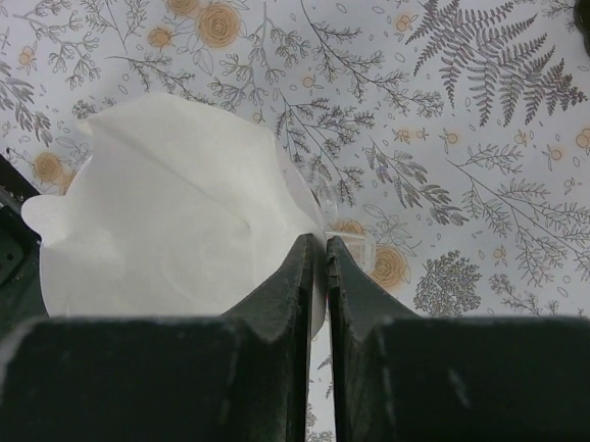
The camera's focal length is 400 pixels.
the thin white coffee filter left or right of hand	left
